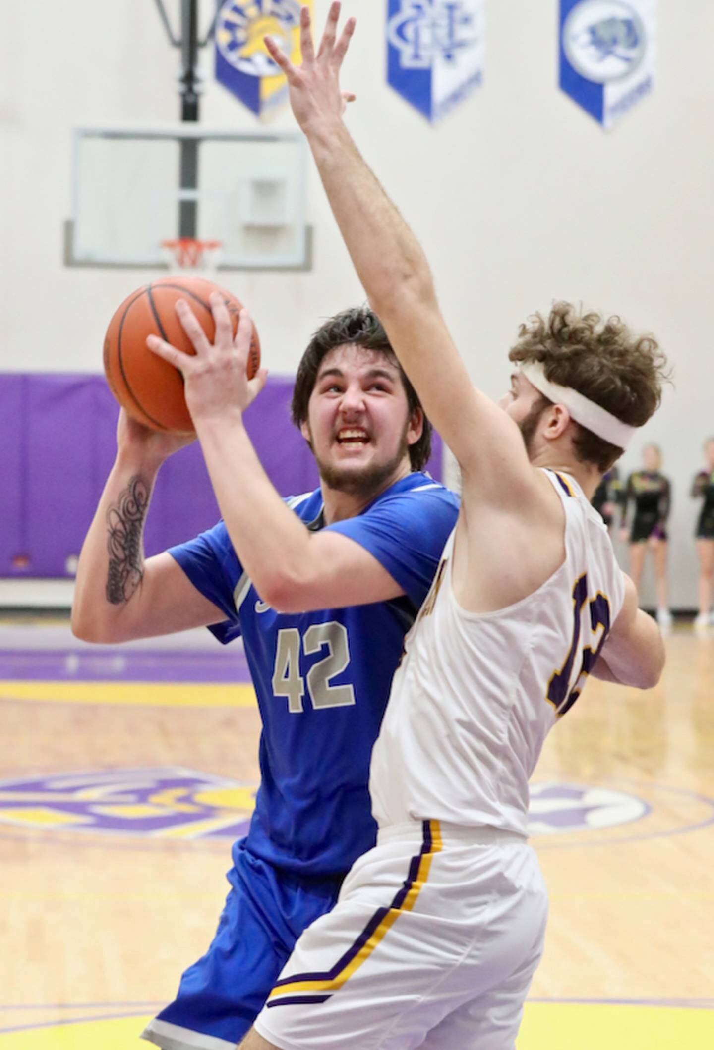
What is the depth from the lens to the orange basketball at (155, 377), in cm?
258.8
